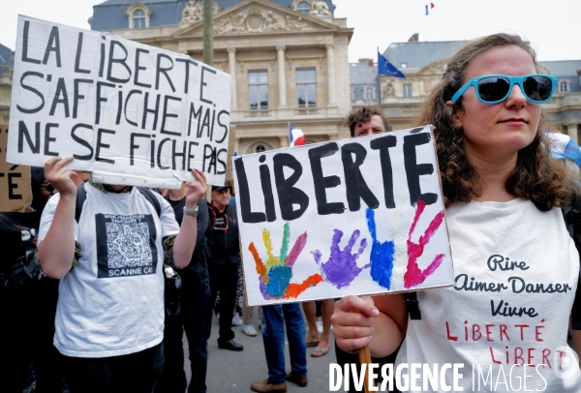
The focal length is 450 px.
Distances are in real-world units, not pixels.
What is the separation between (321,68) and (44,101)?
25.3 meters

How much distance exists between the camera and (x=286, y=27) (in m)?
25.7

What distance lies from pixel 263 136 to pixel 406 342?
80.6 ft

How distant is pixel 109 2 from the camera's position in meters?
29.9

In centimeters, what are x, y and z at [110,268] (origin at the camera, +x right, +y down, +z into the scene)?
(-80, 32, 198)

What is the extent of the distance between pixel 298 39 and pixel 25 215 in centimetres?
2477

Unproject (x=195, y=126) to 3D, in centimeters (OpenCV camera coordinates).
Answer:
(-52, -39, 245)

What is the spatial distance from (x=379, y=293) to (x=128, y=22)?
105 feet

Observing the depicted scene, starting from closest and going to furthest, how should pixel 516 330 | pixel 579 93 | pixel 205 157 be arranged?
pixel 516 330 → pixel 205 157 → pixel 579 93

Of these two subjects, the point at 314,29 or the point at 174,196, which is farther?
the point at 314,29

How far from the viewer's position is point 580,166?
2.58m

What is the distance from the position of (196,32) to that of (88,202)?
25213 millimetres

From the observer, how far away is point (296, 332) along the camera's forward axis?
145 inches

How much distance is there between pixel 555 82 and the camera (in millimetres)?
1286

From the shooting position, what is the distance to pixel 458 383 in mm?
1171

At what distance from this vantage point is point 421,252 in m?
1.22

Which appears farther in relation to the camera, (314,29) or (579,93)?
(579,93)

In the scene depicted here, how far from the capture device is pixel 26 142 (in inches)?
74.4

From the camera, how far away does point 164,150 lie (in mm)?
2309

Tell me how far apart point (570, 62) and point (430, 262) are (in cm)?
4918

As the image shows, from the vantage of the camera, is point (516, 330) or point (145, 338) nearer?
point (516, 330)

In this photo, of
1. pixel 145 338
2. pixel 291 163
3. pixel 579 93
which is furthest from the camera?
pixel 579 93

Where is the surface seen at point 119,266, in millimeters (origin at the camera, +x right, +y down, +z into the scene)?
(-765, 314, 1999)
